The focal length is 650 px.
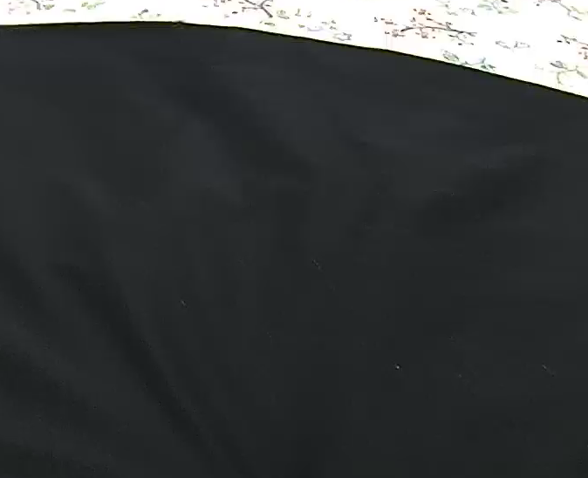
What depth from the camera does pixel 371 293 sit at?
18.8 cm

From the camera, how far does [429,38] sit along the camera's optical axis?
325 millimetres

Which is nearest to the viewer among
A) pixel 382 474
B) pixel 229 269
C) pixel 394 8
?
pixel 382 474

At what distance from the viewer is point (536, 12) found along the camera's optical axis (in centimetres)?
37.0

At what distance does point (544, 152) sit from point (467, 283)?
0.088 meters

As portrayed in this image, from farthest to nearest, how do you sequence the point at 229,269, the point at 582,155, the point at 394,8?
the point at 394,8 → the point at 582,155 → the point at 229,269

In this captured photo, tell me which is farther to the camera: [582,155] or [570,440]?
[582,155]

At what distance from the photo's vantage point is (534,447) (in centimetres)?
15.2

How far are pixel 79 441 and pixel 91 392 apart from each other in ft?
0.047

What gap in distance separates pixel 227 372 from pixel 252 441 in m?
0.022

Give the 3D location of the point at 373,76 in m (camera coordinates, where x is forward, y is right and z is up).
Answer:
(0.287, 0.036, 0.073)

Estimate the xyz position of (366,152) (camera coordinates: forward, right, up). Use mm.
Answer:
(241, 27, 32)

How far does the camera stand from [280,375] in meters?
0.168

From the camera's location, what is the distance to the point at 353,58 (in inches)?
11.87

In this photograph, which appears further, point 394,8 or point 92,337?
point 394,8

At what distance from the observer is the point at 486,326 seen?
7.14 inches

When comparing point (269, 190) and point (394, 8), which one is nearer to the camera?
point (269, 190)

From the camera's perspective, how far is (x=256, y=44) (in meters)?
0.310

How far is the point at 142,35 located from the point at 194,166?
4.98 inches

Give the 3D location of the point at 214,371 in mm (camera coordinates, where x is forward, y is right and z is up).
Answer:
(168, -21, -34)

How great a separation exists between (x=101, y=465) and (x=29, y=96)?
193mm

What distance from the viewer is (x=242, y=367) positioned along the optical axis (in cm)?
17.0
